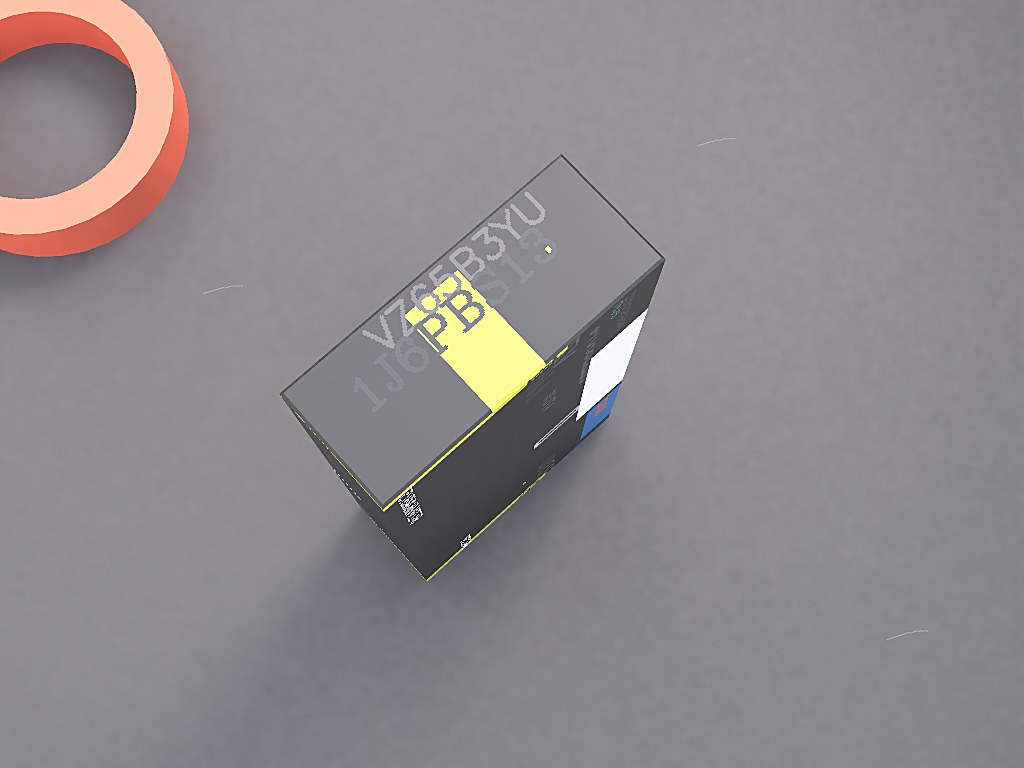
Which has more distance from the camera: the box at 483,366 or the spot at pixel 5,18? Return JSON.
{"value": "spot at pixel 5,18"}
Between the spot at pixel 462,515 and the spot at pixel 785,18, which is further from where the shot was taken? Return JSON.
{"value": "spot at pixel 785,18"}
Please tell me the depth of the spot at pixel 547,475 as seen from the camera. Report lengths in cm. Round it. Return JSON.
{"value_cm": 47}
